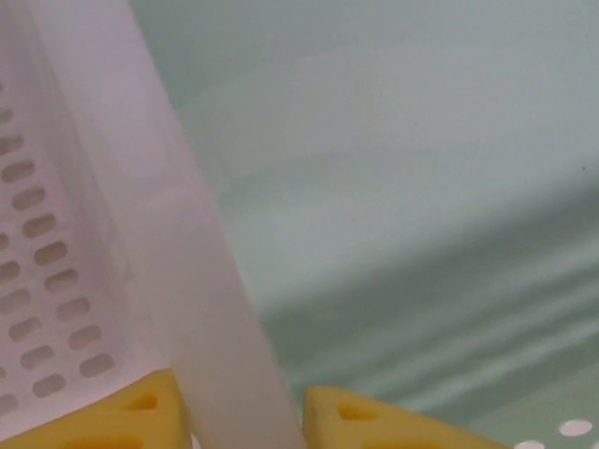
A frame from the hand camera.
Input: Ranking the spot at (43, 394) and the spot at (523, 173) by distance from the camera, which comes out farther? Return JSON.
Output: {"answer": "spot at (523, 173)"}
Input: Please verify whether the lens is less than 10 cm from the spot at (527, 7). Return JSON.
Output: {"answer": false}
Input: Length of the straight line joining the spot at (43, 394) and the spot at (254, 444) (cm)? Return JSON.
Output: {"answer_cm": 10.2}
Input: the depth at the spot at (254, 444) (cm)? Return JSON.
Output: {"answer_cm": 8.1}
Input: Depth estimate for the spot at (298, 111), please. Report lengths in cm. Return JSON.
Output: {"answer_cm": 18.2}
Input: what depth is the spot at (598, 75) at
Report lengths in cm. Return JSON.
Output: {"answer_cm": 19.3}
